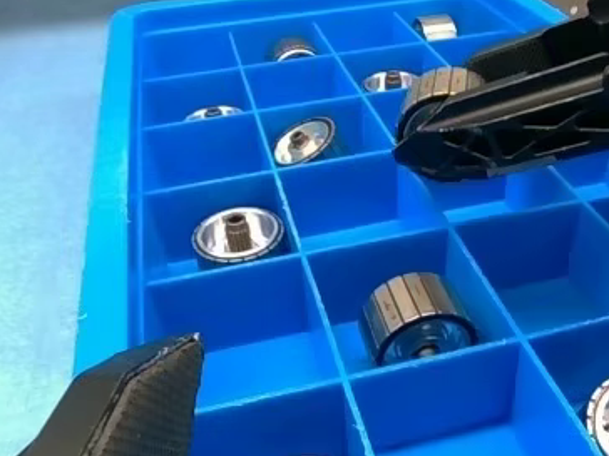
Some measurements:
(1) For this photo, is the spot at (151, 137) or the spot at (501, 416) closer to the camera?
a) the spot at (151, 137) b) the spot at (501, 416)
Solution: b
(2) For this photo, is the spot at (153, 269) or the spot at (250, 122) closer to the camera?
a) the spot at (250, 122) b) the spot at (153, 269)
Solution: b
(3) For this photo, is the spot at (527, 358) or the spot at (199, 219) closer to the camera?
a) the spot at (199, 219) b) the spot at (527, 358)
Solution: b
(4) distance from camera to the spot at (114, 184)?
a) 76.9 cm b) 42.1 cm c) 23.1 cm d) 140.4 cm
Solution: c
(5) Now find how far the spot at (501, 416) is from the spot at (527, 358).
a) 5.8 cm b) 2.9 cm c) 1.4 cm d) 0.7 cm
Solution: b
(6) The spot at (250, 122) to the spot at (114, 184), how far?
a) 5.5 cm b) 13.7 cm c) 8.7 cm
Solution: c
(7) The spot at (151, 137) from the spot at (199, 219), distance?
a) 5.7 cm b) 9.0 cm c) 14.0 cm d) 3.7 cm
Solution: a
